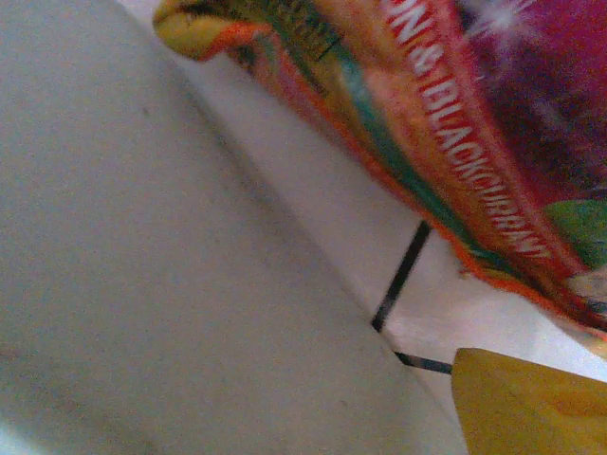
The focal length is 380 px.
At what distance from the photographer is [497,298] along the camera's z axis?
4.19 inches

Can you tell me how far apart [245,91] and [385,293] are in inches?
2.48

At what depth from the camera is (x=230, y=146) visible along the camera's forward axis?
8.4 centimetres

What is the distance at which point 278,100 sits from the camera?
0.080 meters

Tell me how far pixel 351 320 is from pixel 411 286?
0.062 feet

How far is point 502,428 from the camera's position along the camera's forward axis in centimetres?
7.0

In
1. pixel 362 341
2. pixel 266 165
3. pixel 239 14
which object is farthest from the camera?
pixel 362 341

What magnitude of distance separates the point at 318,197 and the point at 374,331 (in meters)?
0.044

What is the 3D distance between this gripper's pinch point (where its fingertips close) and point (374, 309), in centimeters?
2.5

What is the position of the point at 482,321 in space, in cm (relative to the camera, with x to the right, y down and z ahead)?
(5.3, 2.7, 11.0)

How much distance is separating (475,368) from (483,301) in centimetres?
3.2

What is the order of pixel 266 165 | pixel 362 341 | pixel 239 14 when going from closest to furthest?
pixel 239 14
pixel 266 165
pixel 362 341

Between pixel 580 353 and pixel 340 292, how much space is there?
3.25 inches

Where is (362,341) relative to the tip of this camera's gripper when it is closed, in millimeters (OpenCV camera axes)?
(15, -3, 14)

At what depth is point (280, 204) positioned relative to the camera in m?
0.090

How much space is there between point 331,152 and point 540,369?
63 millimetres

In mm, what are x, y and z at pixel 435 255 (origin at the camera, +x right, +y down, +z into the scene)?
(35, 6, 99)

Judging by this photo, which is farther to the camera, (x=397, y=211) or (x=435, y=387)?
(x=435, y=387)

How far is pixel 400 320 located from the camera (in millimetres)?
107

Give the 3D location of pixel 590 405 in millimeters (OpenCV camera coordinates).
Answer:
(52, 32, 67)

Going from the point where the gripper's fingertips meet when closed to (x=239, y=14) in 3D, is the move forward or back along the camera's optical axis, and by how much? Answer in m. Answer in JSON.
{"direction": "back", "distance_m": 0.031}

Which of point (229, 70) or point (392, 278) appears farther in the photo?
point (392, 278)

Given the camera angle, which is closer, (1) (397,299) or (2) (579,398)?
(2) (579,398)

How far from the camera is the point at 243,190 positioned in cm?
8.7

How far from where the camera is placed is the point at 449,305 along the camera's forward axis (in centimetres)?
10.6

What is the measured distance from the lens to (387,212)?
93 millimetres
